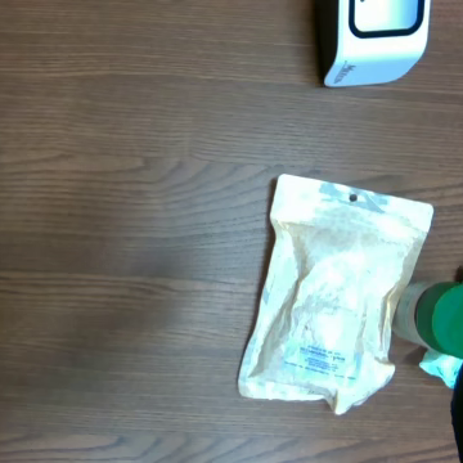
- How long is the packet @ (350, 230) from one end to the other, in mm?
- around 216 mm
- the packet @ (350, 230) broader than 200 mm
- no
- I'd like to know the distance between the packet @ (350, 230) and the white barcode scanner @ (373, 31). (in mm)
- around 189 mm
